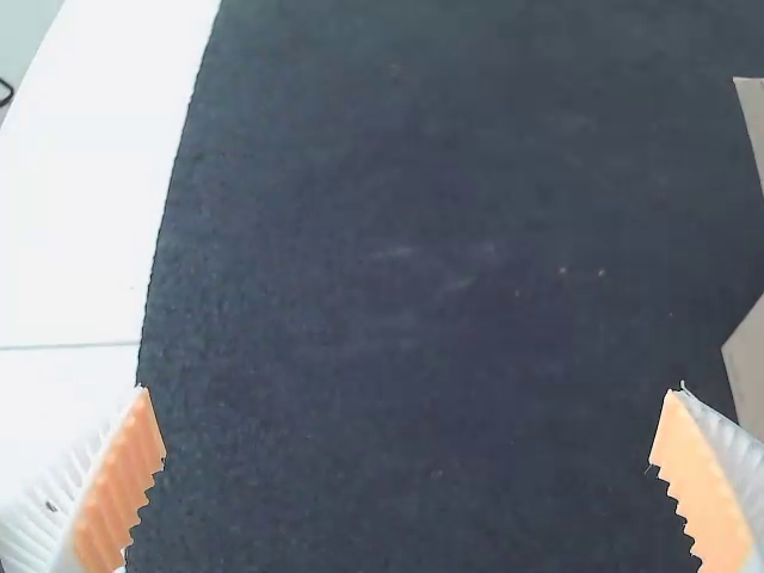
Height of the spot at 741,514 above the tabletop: 280 mm
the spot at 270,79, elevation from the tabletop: 0 mm
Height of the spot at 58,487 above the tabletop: 285 mm
